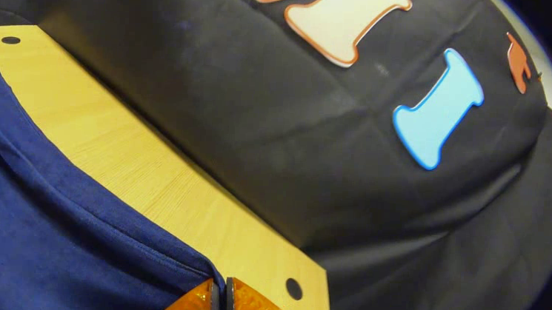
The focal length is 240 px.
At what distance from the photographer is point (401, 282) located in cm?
56.2

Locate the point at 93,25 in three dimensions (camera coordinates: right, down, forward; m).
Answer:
(-0.298, -0.282, 0.266)

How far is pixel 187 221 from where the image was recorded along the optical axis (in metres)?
0.30

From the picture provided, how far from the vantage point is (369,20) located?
0.892 feet

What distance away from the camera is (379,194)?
40.6 centimetres

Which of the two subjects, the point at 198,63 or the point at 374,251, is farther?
the point at 374,251

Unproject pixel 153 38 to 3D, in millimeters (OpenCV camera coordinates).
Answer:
(-175, -212, 289)

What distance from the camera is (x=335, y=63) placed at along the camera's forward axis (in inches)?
12.05

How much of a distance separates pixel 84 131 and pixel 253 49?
272 mm

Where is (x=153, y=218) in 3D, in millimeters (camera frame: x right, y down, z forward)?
(-148, 88, 252)

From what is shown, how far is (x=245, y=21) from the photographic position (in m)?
0.28

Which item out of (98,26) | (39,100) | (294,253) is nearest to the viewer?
(39,100)

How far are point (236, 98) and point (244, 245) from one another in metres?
0.27

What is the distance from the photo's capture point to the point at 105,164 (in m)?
0.24

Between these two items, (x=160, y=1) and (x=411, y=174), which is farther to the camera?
(x=411, y=174)

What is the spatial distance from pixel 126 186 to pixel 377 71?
39.1 centimetres

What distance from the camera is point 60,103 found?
0.24 m

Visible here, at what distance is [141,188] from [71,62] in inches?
13.86

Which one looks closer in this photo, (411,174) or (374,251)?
(411,174)

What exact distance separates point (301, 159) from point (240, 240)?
0.589 feet

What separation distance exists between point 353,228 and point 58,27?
80.8cm

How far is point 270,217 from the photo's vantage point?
1.479 ft

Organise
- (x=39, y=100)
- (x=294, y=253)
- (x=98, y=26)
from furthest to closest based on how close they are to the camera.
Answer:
(x=294, y=253), (x=98, y=26), (x=39, y=100)
